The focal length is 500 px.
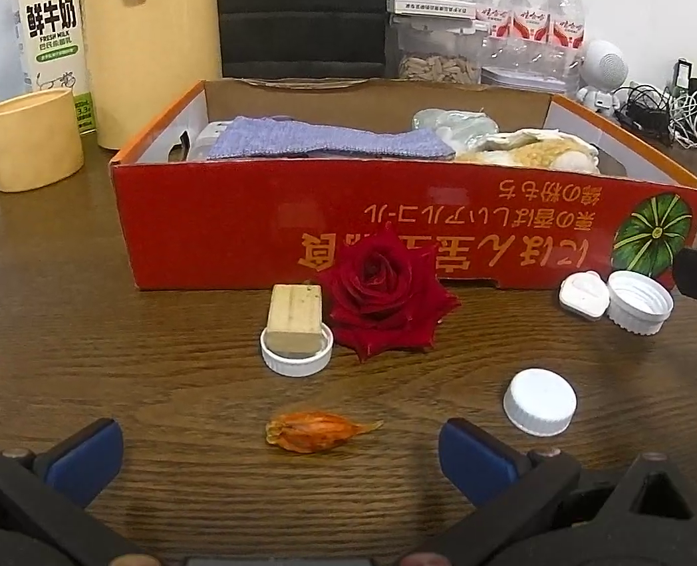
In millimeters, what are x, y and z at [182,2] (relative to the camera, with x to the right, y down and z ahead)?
(-143, -261, 386)

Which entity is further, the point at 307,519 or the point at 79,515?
the point at 307,519

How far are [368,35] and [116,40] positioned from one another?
29.0 cm

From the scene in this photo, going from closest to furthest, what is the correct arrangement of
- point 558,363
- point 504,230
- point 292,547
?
point 292,547
point 558,363
point 504,230

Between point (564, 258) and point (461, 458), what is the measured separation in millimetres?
163

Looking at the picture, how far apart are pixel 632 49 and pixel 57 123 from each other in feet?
2.756

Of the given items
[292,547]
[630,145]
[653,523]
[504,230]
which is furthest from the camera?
[630,145]

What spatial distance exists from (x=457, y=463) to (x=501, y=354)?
99 millimetres

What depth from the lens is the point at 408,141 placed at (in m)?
0.298

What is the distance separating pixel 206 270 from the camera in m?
0.238

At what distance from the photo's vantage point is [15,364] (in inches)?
7.54

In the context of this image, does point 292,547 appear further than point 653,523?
Yes

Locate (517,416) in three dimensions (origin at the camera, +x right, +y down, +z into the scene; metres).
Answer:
(0.066, 0.050, 0.180)

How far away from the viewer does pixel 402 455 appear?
0.168 metres

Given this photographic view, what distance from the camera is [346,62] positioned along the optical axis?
553mm

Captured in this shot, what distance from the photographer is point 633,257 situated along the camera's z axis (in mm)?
252

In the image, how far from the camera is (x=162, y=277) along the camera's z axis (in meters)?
0.239

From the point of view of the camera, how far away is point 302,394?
0.627 feet

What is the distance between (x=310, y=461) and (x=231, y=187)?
0.121m

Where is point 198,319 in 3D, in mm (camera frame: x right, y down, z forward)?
(-70, 17, 226)

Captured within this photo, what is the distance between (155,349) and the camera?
20.8 cm

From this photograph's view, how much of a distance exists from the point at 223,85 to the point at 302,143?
0.545ft
